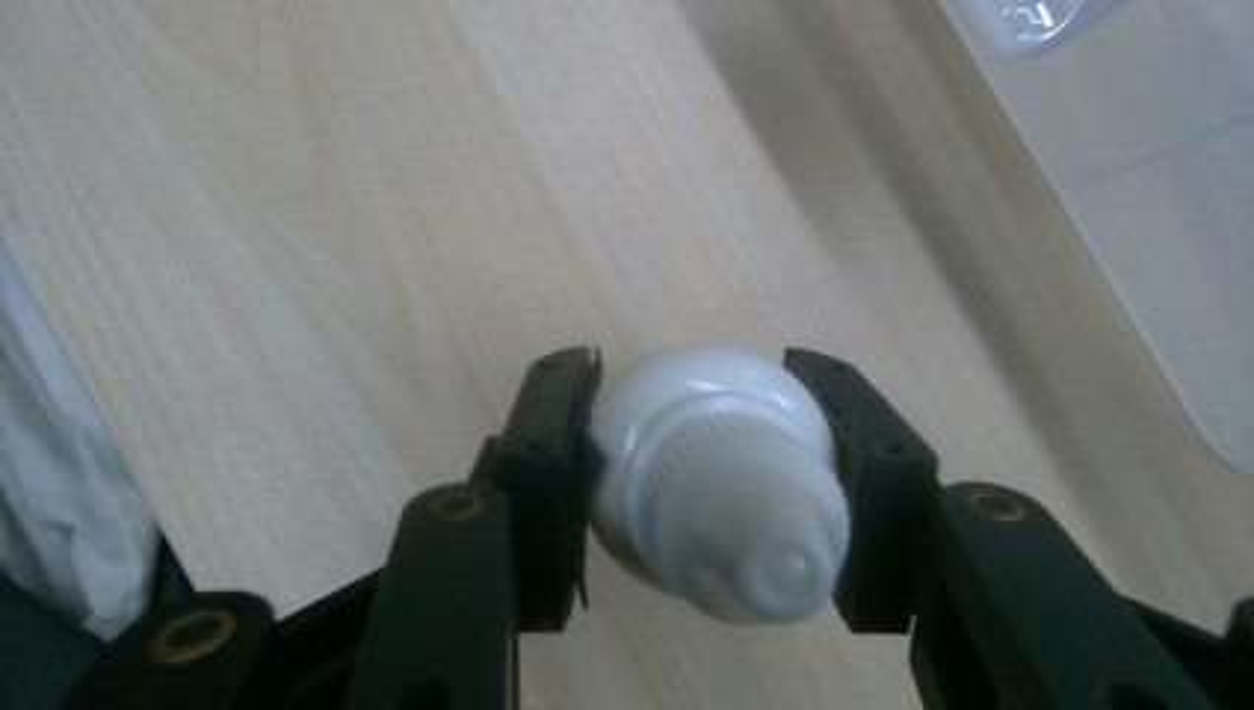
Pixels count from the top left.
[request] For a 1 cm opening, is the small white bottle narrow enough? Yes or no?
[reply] No
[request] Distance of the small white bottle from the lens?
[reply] From the lens, the small white bottle is about 6.7 cm away.
